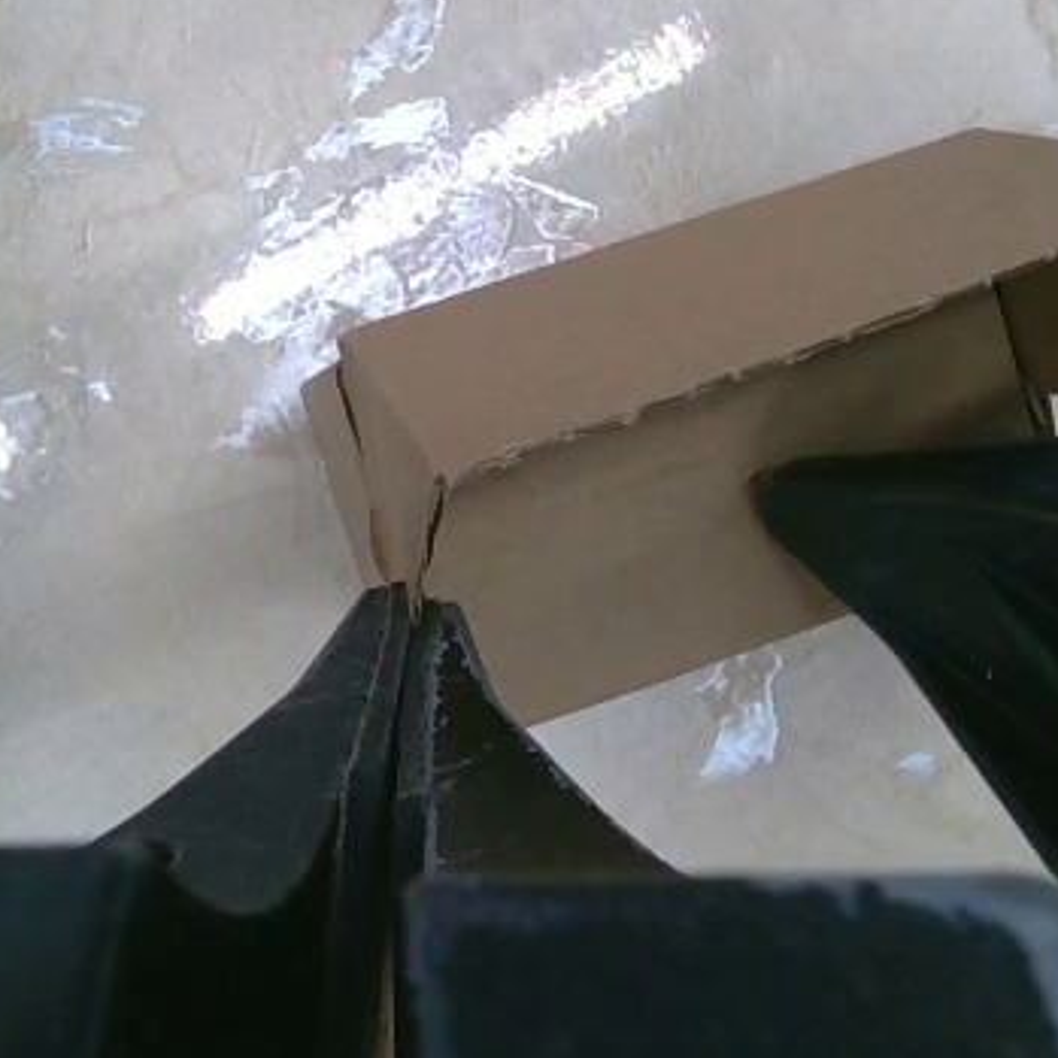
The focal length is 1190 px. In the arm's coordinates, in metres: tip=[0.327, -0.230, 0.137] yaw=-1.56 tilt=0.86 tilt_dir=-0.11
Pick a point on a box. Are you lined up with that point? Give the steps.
Box: pixel (541, 441)
Going straight down, the gripper lands at: (355, 536)
Gap right in the picture ≈ 0.011 m
Gap up in the picture ≈ 0.023 m
Picture right, in the arm's axes = (cos(yaw), sin(yaw)) = (cos(-1.56), sin(-1.56)) = (0.011, -1.000)
Picture up, in the arm's axes = (-sin(yaw), cos(yaw)) = (1.000, 0.011)
Move = gap right × picture right + gap up × picture up = 0.011 × (0.011, -1.000) + 0.023 × (1.000, 0.011) = (0.023, -0.011) m
New position = tip + move = (0.327, -0.230) + (0.023, -0.011) = (0.350, -0.241) m
Length of the move = √(0.023² + (-0.011)²) = 0.025 m
Lined up (within 0.02 m)? 0.025 ≥ 0.02, so no
